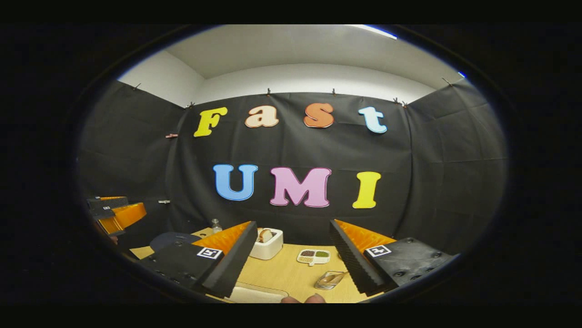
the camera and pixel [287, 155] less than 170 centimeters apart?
Yes.
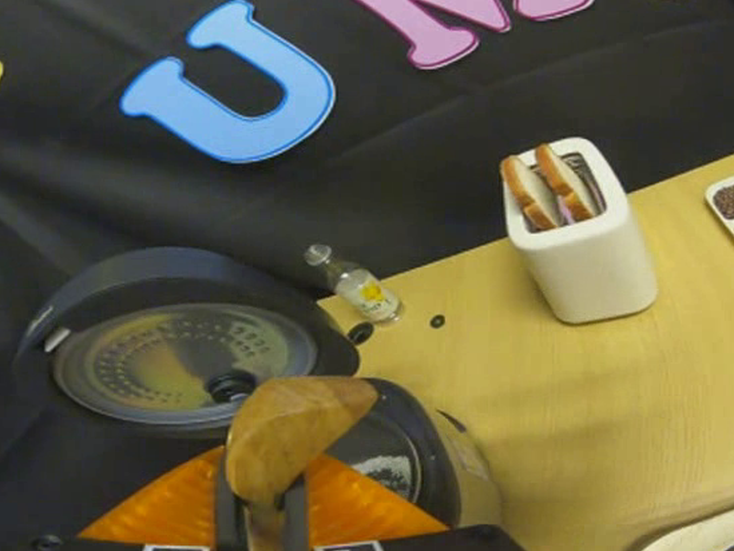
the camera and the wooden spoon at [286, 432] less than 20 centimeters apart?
Yes.
